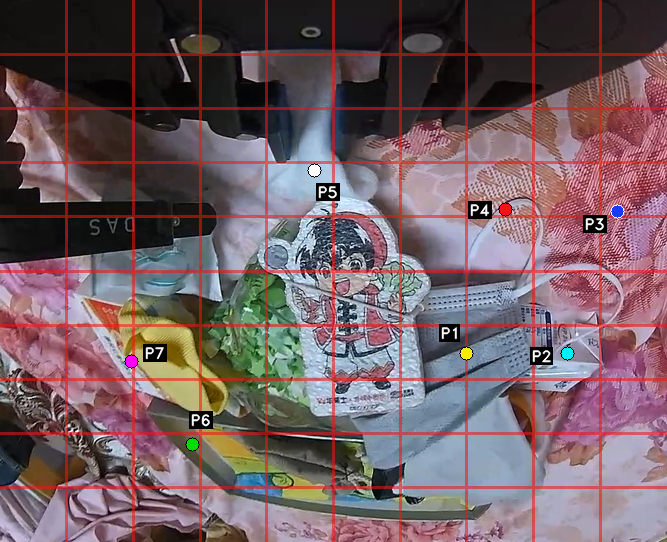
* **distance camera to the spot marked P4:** 16.2 centimetres
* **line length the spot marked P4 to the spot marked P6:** 42.6 centimetres
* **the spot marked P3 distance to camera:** 14.5 centimetres
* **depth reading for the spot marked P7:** 29.3 centimetres
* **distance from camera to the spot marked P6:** 40.9 centimetres
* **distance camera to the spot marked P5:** 14.2 centimetres
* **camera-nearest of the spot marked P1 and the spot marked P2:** the spot marked P1
